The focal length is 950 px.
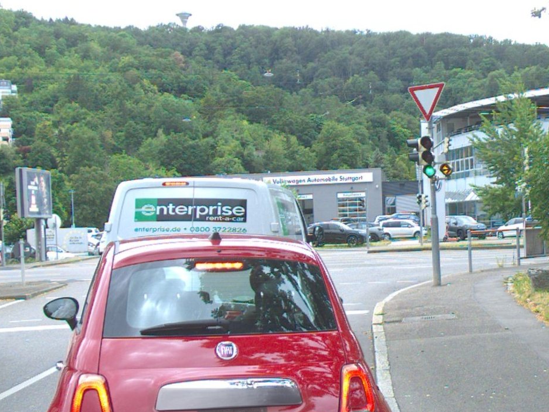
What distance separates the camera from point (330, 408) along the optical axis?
160 inches

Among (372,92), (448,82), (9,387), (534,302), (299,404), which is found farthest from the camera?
(372,92)

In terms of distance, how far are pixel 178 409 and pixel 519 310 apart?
1001 centimetres

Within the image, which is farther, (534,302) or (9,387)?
(534,302)

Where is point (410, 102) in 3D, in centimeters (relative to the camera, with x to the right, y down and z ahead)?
(284, -207, 1975)

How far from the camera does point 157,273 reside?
15.9ft

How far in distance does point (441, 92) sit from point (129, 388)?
16.3 m

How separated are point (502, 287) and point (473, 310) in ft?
12.0

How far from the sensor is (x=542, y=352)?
970cm

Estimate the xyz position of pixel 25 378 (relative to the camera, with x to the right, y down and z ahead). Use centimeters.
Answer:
(-258, 171, 1015)

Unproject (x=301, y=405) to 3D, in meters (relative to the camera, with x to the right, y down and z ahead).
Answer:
(0.12, 0.80, 4.00)

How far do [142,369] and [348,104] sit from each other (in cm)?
3324

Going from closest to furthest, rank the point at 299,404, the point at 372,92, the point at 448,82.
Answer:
the point at 299,404
the point at 448,82
the point at 372,92

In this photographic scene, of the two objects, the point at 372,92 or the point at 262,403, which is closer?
the point at 262,403

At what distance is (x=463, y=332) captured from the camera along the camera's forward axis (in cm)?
1166

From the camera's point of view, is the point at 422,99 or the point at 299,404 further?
the point at 422,99

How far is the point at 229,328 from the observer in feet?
20.4

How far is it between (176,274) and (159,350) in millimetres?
343

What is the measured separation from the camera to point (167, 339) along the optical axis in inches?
165

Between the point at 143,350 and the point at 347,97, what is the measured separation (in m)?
33.5

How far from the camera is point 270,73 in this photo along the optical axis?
47884mm

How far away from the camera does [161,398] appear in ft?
13.2

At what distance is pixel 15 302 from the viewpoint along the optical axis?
1990 cm
